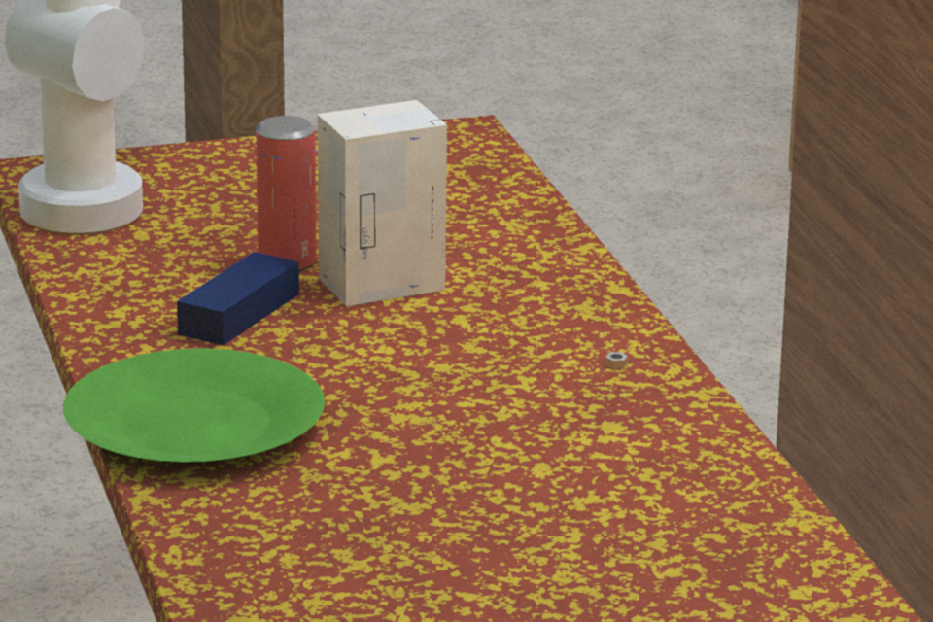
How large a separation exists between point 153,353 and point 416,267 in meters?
0.277

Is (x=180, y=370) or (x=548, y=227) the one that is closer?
(x=180, y=370)

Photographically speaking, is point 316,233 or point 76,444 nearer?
point 316,233

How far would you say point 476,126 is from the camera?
3.138m

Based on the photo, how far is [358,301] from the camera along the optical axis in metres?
2.726

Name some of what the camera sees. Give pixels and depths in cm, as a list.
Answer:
- block (237, 298): 265.8 cm
- box (382, 202): 269.8 cm

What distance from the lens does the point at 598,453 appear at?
8.092ft

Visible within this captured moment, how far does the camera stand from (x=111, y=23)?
110.56 inches

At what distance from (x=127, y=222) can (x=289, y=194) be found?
203mm

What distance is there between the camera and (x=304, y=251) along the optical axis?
278.5 cm

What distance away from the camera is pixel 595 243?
2.862m

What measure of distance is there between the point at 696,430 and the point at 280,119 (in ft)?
1.687

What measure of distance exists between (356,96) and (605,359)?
2539 millimetres

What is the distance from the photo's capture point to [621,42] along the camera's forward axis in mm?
5372

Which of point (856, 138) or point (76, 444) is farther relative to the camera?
point (76, 444)

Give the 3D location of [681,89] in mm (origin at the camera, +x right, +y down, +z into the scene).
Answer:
(358, -367, 5154)

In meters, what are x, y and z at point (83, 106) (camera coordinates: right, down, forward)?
(-0.351, -0.187, 2.837)

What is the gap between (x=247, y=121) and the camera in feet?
13.687
